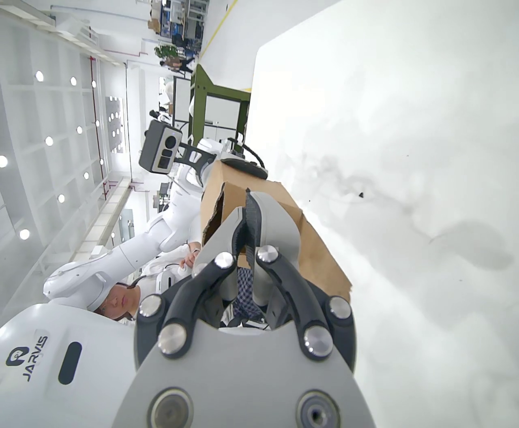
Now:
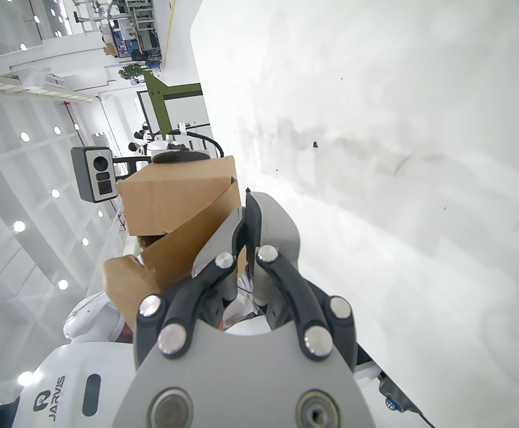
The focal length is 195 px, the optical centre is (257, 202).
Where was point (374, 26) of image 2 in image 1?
[443, 132]
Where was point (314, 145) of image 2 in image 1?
[360, 195]
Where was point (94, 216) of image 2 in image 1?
[79, 176]
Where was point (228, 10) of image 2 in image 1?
[310, 54]
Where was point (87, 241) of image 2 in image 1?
[63, 198]
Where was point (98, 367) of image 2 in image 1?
[80, 336]
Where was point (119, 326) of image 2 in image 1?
[100, 298]
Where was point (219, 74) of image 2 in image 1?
[276, 98]
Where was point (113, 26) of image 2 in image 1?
[165, 4]
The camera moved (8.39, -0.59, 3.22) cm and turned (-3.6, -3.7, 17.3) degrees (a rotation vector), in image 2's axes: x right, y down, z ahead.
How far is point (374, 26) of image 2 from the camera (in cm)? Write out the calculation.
Match in image 1: (443, 132)
Lens distortion: too large to triangulate
Estimated depth ~ 13.5 cm
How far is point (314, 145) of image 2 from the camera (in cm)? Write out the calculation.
Match in image 1: (360, 195)
Lens distortion: small
Corrected for the turn = (360, 195) rotated by (3.6, 3.7, -17.3) degrees = (369, 149)
Disparity in x = 369 - 314 = 55 px
Pixels from centre = 369 - 257 = 112 px
Depth = (focal length * move right - pixels from centre * move ahead) / disparity = (195 * 8.39 - 112 * 3.22) / 55 = (1636.05 - 360.64) / 55 = 1275.41 / 55 = 23.2 cm
